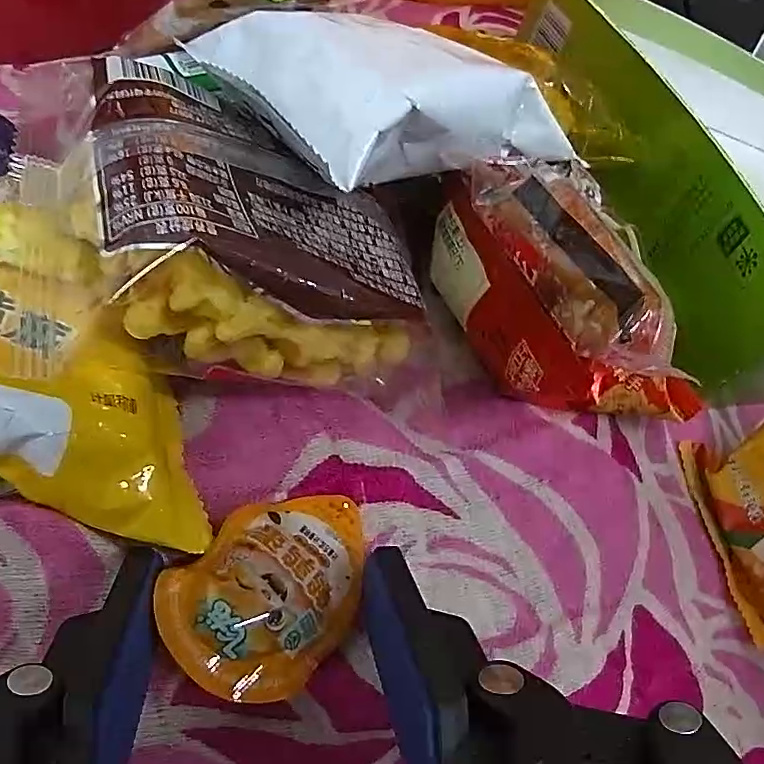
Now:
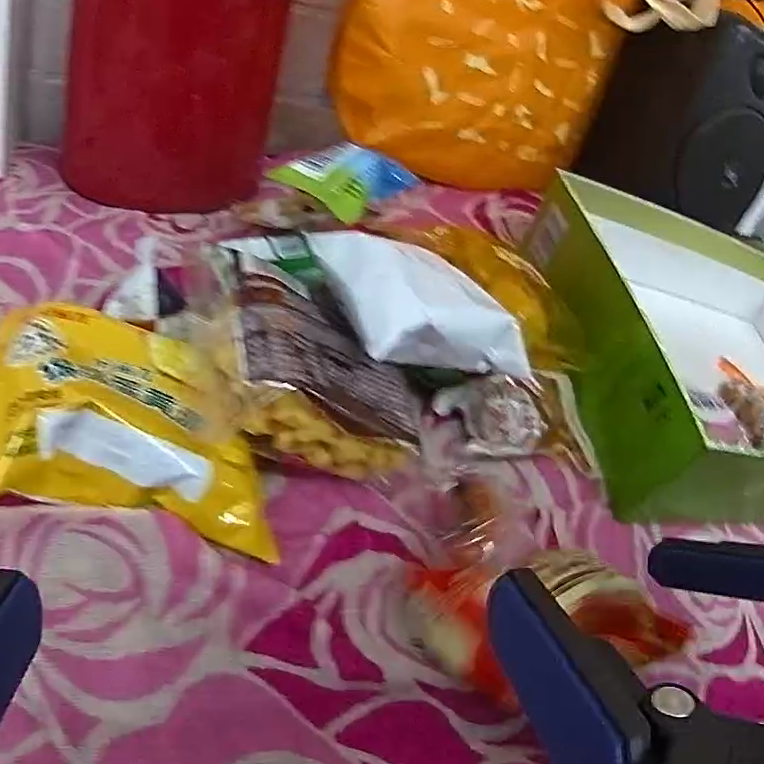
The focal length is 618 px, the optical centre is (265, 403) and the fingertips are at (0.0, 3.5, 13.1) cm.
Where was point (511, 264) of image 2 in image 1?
[506, 47]
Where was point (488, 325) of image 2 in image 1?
[497, 92]
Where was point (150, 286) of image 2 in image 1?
out of view
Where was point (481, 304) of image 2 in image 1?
[478, 65]
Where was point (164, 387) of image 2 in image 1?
out of view
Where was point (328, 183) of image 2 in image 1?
out of view
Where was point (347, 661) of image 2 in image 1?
[343, 699]
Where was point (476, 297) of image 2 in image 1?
[467, 57]
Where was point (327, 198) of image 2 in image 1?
out of view
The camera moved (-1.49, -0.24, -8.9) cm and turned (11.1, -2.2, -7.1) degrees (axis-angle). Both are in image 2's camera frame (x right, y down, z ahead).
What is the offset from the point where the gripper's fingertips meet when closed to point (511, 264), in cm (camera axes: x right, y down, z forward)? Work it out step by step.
Match in image 1: (506, 47)
Lens distortion: too large to triangulate
Depth ~ 30.0 cm
Right of the camera ~ 12.9 cm
Down from the camera ~ -7.3 cm
From the fingertips = (right, down, depth) - fingertips = (12.9, -7.3, 30.0) - (0.0, 3.5, 13.1) = (12.9, -10.8, 16.9) cm
Between the fingers? no
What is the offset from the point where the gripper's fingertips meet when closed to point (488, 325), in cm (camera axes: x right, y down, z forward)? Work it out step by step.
Match in image 1: (497, 92)
Lens distortion: too large to triangulate
Depth ~ 23.1 cm
Right of the camera ~ 8.8 cm
Down from the camera ~ -3.1 cm
From the fingertips = (right, down, depth) - fingertips = (8.8, -3.1, 23.1) - (0.0, 3.5, 13.1) = (8.8, -6.6, 10.0) cm
Between the fingers? no
